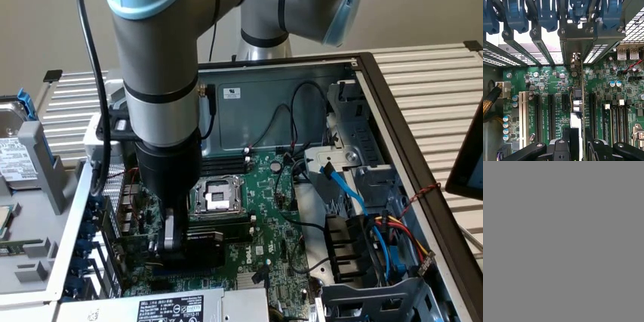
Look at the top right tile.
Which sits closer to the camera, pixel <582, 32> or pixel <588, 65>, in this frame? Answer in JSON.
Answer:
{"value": "pixel <582, 32>"}
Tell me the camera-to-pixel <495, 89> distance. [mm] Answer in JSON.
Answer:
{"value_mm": 157}
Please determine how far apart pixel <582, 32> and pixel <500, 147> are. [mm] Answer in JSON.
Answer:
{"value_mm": 199}
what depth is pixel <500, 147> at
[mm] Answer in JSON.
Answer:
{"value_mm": 196}
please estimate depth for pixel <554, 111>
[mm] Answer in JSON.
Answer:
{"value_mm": 200}
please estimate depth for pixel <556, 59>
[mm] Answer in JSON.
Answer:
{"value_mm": 200}
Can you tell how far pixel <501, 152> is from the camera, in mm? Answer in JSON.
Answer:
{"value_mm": 177}
